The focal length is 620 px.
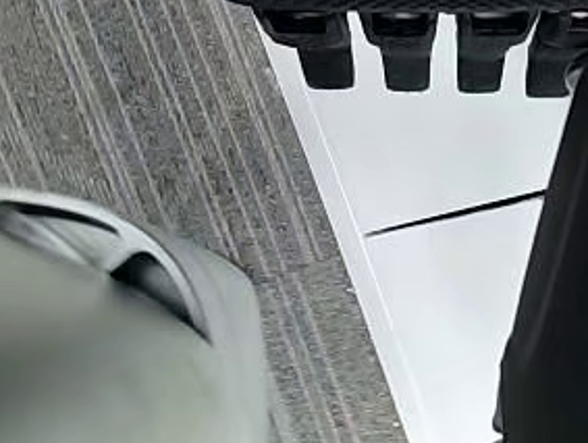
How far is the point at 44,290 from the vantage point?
166 mm

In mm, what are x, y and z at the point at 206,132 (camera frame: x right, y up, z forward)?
(-75, 81, 597)

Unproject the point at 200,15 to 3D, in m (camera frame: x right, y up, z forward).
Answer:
(-0.082, 0.189, 0.602)

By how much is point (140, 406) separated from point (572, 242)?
130mm

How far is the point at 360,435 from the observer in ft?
1.964

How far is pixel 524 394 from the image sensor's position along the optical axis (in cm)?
5.5

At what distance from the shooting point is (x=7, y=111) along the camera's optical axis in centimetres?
57.9

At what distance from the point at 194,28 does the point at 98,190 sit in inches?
6.55

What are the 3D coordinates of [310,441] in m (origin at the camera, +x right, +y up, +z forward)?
(0.018, -0.202, 0.593)

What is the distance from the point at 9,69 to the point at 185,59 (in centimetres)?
13.5

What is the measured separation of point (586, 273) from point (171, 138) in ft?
1.860

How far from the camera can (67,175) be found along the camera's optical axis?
0.582m

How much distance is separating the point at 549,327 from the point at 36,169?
577 mm

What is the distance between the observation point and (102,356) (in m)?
0.161

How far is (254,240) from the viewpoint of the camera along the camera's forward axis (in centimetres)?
59.7

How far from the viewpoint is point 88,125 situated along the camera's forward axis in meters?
0.586

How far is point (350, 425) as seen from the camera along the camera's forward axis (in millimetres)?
597
